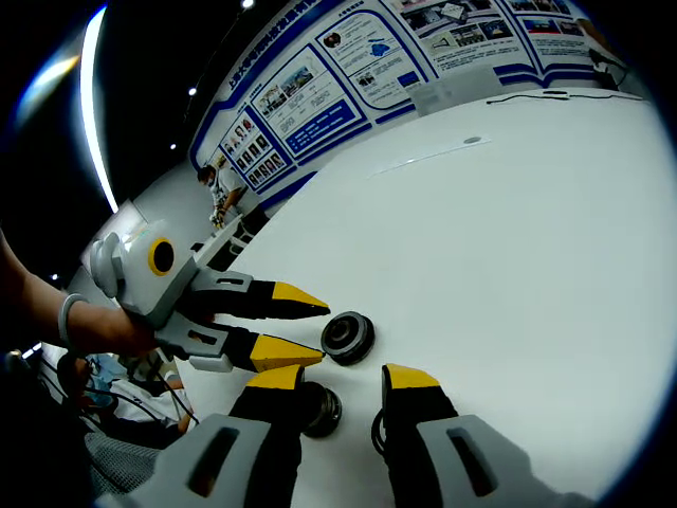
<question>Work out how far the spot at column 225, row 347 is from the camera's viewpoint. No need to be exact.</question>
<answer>13 cm or so.</answer>
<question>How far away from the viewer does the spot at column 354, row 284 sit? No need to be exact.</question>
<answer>Depth: 24 cm.</answer>
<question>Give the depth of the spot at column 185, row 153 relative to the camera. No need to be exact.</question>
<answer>About 330 cm.</answer>
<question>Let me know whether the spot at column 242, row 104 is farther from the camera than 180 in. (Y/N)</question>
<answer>N</answer>
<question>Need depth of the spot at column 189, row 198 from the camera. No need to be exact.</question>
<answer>Looks like 350 cm.</answer>
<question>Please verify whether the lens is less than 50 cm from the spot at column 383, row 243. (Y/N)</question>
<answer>Y</answer>
